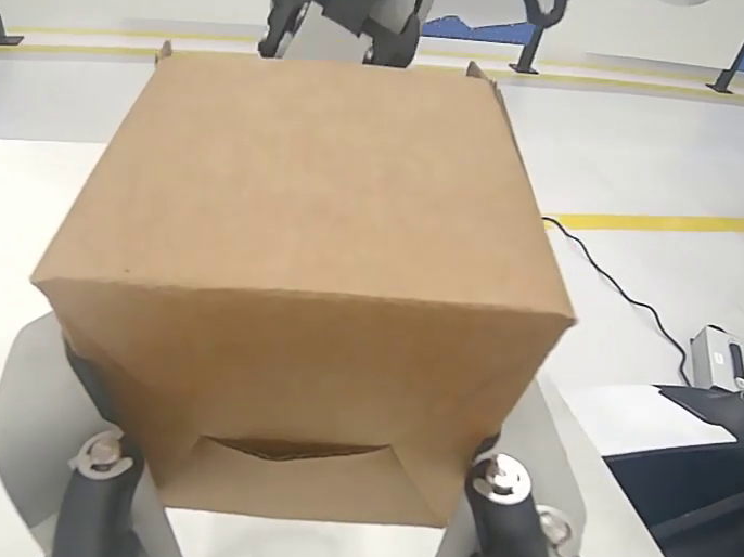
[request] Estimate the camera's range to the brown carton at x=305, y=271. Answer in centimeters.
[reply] about 7.7 cm
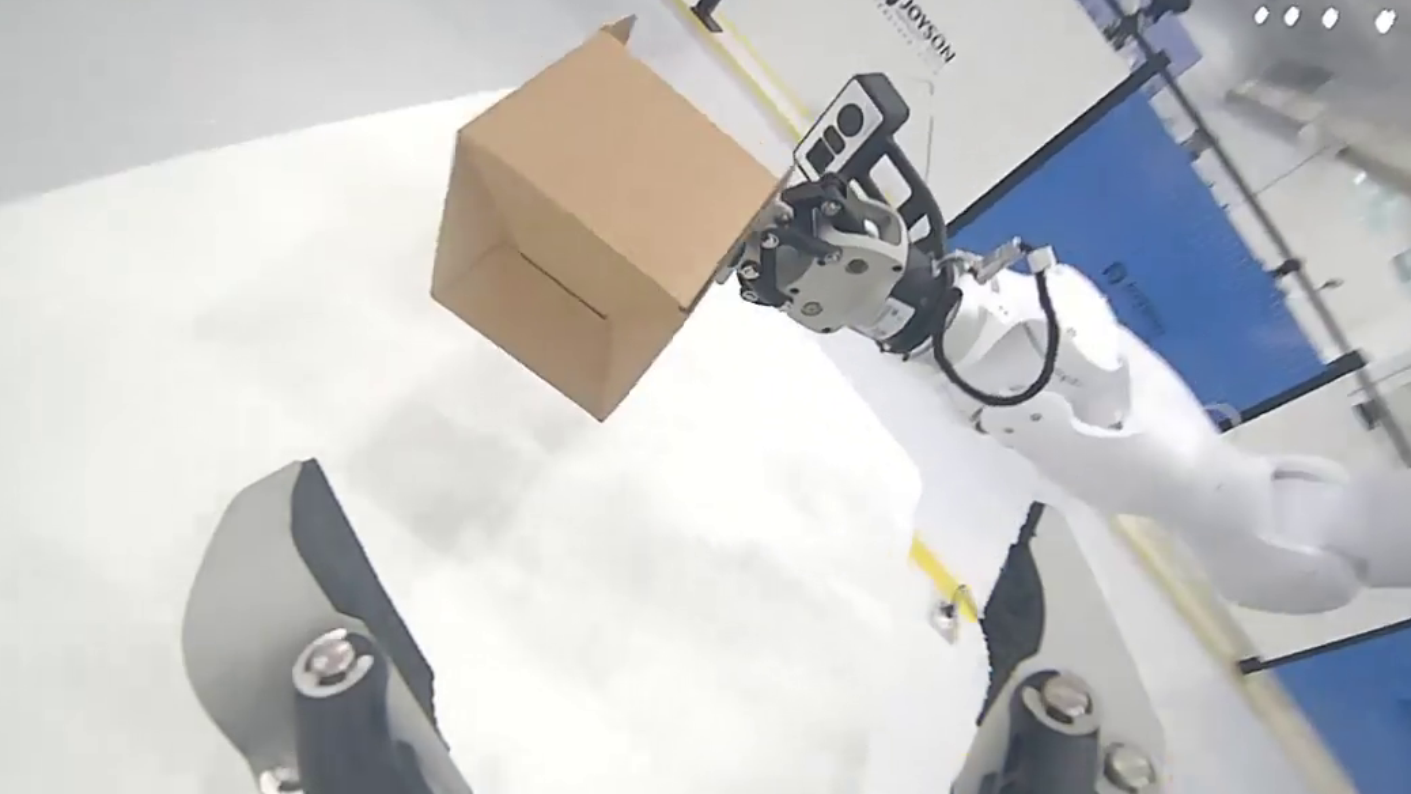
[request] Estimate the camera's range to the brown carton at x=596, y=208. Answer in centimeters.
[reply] about 18.5 cm
